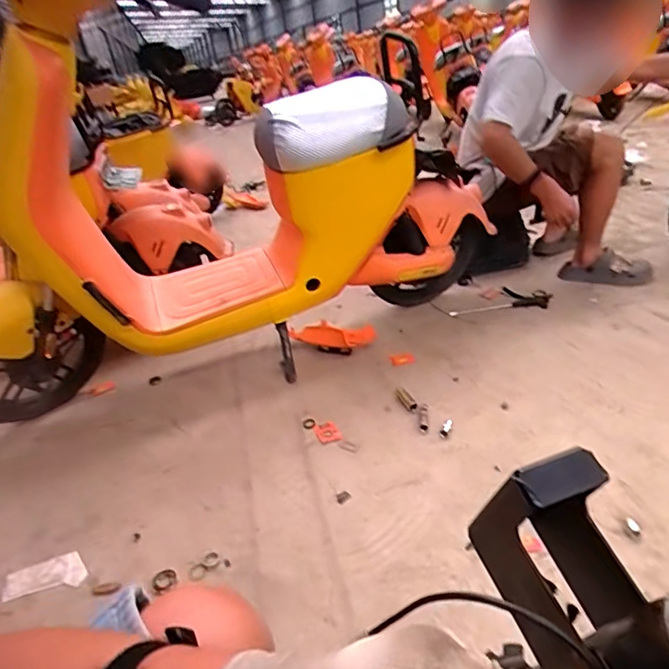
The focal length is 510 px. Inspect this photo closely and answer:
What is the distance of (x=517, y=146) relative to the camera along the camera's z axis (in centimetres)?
158.6

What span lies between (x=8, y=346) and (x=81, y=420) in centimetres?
27.8

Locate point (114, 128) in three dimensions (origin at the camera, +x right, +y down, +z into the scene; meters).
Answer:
(-1.062, -0.999, 2.448)

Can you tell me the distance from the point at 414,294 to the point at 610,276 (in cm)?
69.7

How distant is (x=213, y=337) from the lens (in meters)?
1.44

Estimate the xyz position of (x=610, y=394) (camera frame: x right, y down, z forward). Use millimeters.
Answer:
(694, 150, 1272)

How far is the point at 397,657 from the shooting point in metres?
0.20

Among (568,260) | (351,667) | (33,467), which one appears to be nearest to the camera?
(351,667)

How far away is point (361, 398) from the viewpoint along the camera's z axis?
1361mm

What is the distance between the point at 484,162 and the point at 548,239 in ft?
1.76

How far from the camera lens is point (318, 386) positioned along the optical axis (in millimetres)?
1443

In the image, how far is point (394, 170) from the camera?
4.346 feet

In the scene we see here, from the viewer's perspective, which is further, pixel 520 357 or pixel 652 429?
pixel 520 357

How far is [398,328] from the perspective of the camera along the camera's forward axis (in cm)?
169.0

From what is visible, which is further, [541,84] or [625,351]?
[541,84]

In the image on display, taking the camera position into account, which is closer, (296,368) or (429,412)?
(429,412)

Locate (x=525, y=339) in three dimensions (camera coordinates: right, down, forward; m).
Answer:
(0.588, 0.015, 1.556)

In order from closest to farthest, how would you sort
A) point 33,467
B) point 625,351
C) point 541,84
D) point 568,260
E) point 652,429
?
point 652,429, point 33,467, point 625,351, point 541,84, point 568,260

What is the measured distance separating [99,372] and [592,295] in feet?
5.51

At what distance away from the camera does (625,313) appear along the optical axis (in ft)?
5.34

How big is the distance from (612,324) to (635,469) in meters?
0.66

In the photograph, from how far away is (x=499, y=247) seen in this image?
2.03m

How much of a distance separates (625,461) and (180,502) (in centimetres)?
95.7
